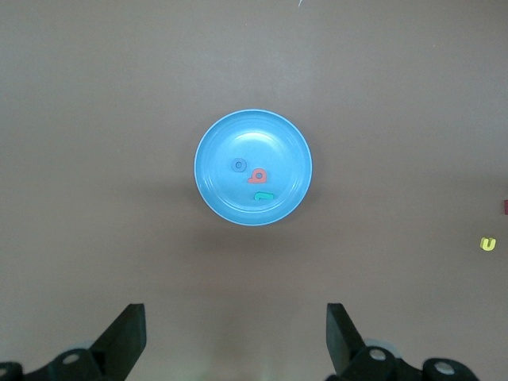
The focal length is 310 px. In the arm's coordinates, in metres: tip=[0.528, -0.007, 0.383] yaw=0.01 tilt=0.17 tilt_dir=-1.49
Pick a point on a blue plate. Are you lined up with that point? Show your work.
Blue plate: at (252, 163)
Where the gripper would land: (247, 173)
Gap right in the image ≈ 0.010 m
Gap up in the image ≈ 0.017 m
Image right, in the arm's axes = (cos(yaw), sin(yaw)) = (cos(0.01), sin(0.01)) = (1.000, 0.010)
Image up, in the arm's axes = (-sin(yaw), cos(yaw)) = (-0.010, 1.000)
Move = gap right × image right + gap up × image up = 0.010 × (1.000, 0.010) + 0.017 × (-0.010, 1.000) = (0.010, 0.017) m
New position = tip + move = (0.528, -0.007) + (0.010, 0.017) = (0.538, 0.010) m
Distance to move = √(0.010² + 0.017²) = 0.01972 m
Lined up (within 0.02 m)? 0.01972 < 0.02, so yes
